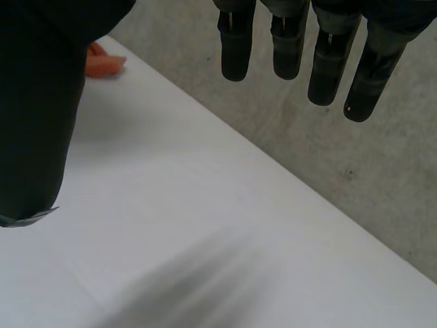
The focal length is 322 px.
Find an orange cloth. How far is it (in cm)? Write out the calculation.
Pixel: (104, 58)
Edges: (95, 78), (108, 53)
Apparent size = √((108 - 95)² + (78 - 53)²) = 28 px
Real size ≈ 5.5 cm
Depth = focal length × real size / apparent size = 322 × 5.5 / 28 = 63.2 cm
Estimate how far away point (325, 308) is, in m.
0.386
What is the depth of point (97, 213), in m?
0.327
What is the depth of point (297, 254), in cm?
45.3
